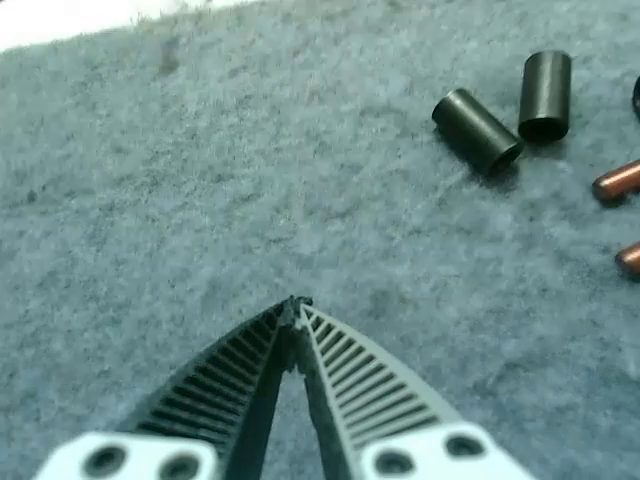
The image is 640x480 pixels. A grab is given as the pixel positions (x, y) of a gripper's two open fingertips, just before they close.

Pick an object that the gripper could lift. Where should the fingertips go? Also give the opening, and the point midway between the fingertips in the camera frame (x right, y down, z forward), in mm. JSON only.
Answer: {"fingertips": [[501, 94], [583, 102]], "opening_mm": 32, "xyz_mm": [91, -58, 186]}

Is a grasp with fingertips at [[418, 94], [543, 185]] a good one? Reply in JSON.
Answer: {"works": true}

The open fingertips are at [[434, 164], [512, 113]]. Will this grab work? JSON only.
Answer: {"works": false, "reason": "blocked"}

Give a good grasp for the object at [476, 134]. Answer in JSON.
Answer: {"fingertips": [[397, 94], [559, 197]]}

